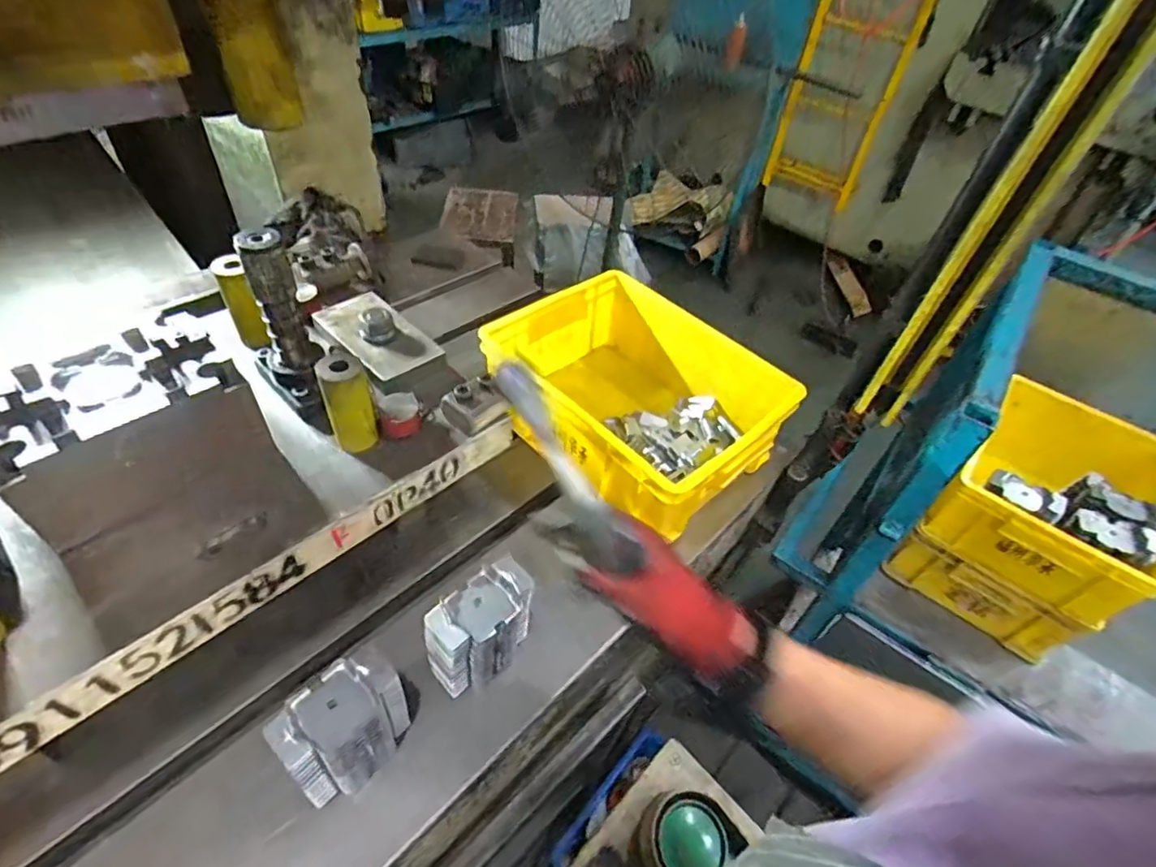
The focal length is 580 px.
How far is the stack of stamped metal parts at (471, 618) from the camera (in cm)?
51.7
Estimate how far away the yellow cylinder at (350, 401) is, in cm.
54.5
